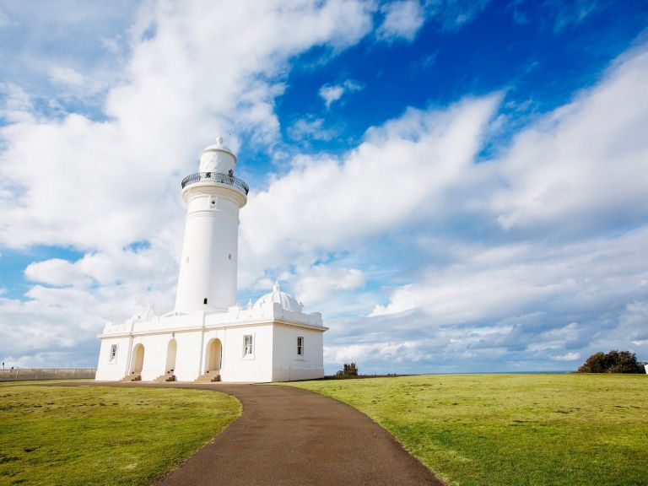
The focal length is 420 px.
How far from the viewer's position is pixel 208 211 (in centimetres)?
3347

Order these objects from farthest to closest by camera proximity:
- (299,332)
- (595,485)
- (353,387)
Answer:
(299,332)
(353,387)
(595,485)

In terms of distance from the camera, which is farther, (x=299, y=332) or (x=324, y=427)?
(x=299, y=332)

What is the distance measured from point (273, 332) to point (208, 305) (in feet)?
27.1

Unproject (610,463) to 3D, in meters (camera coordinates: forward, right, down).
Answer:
(6.48, 4.46, 3.44)

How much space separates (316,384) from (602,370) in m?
18.6

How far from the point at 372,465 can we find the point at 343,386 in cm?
1280

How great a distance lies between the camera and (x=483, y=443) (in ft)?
25.5

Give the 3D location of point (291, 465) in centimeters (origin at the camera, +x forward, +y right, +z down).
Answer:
(688, -54, 368)

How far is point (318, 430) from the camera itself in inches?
372

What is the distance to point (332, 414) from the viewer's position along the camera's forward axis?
11.5 m

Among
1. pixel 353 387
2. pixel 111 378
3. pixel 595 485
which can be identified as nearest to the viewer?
pixel 595 485

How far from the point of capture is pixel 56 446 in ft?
27.2

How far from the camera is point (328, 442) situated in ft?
27.4

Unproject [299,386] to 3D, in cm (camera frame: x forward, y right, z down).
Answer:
(2027, -117, 701)

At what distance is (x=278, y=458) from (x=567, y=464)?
4666mm

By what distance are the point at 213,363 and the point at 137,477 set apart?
25476 mm

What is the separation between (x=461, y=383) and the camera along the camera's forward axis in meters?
18.7

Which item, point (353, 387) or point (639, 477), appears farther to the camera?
point (353, 387)

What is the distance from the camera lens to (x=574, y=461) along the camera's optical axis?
21.7ft

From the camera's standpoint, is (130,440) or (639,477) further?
(130,440)

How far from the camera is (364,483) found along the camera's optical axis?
602 centimetres

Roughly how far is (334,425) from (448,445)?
315 centimetres
